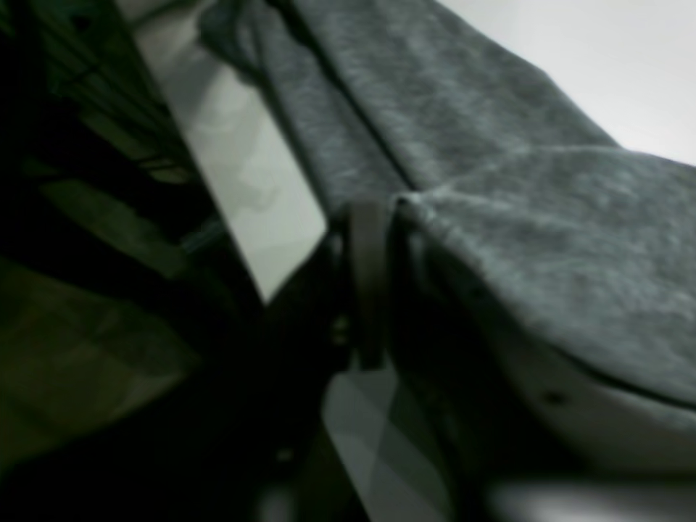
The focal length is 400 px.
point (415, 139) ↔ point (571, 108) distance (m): 0.08
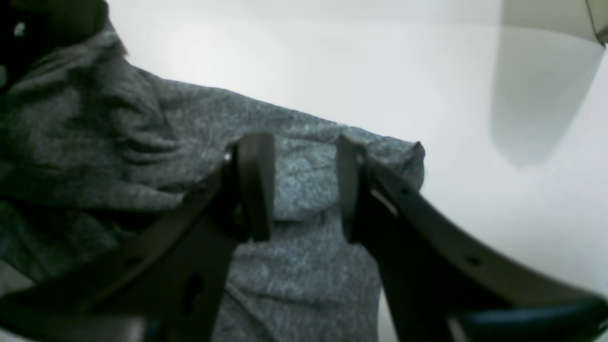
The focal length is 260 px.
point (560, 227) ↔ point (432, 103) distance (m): 0.15
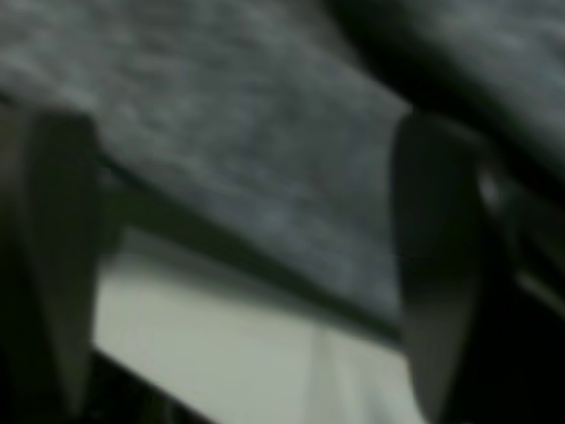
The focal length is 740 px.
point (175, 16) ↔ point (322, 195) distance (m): 0.05
